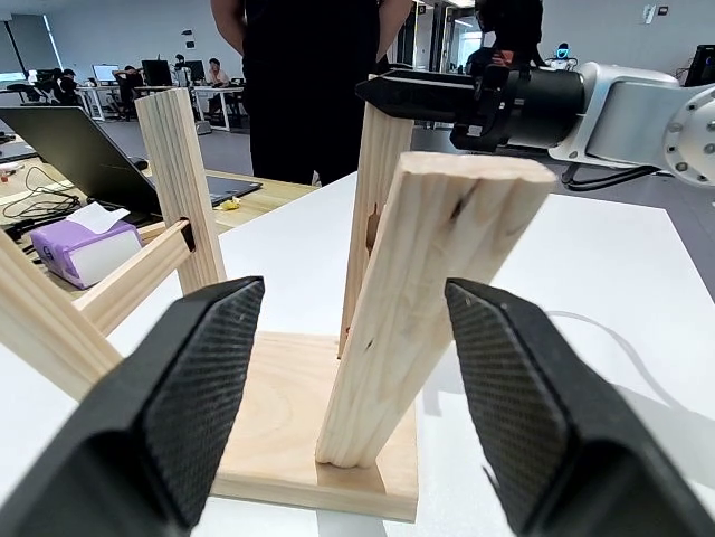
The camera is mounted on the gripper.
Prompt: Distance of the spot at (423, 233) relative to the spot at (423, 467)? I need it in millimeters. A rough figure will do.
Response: ~210mm.

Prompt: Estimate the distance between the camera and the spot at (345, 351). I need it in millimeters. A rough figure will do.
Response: ~146mm.

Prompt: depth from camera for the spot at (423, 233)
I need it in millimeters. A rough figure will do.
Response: ~100mm.

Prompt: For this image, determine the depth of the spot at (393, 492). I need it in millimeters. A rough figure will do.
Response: ~209mm.

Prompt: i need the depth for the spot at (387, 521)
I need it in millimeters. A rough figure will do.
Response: ~213mm.

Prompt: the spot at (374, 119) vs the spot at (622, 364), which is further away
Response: The spot at (622, 364).

